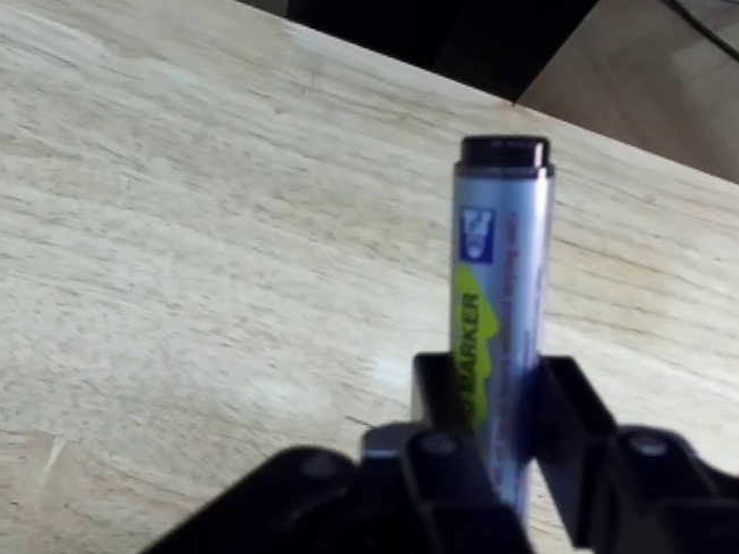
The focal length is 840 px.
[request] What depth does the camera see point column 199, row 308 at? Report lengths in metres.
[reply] 0.320 m
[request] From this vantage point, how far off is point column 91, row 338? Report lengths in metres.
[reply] 0.310 m
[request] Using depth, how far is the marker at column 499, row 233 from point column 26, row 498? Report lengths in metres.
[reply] 0.217 m
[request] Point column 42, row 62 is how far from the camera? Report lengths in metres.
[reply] 0.330 m
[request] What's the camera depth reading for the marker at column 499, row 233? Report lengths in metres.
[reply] 0.158 m
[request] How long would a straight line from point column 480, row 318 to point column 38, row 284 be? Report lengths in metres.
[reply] 0.208 m
